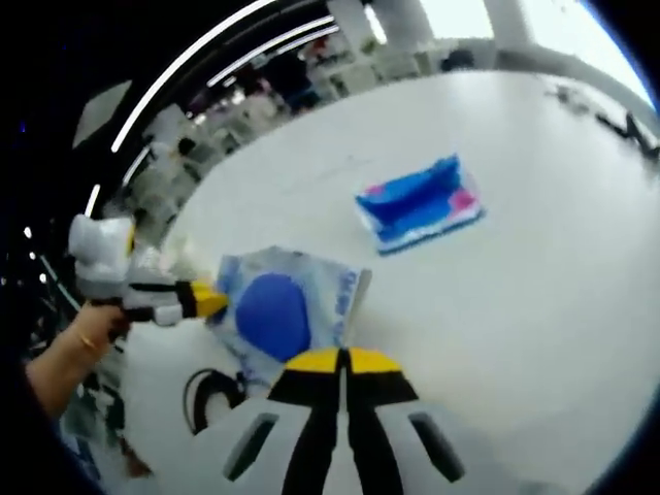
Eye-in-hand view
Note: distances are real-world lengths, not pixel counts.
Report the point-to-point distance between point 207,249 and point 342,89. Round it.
2.82 m.

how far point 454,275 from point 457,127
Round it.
0.31 m.

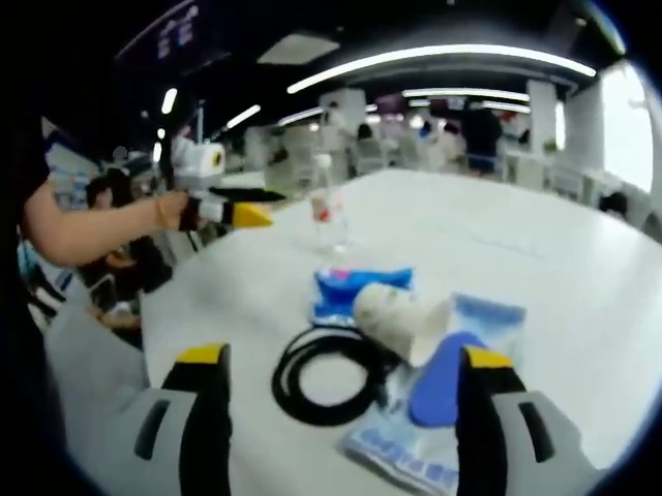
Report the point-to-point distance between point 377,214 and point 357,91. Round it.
4.43 m.

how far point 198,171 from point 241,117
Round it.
5.21 m.

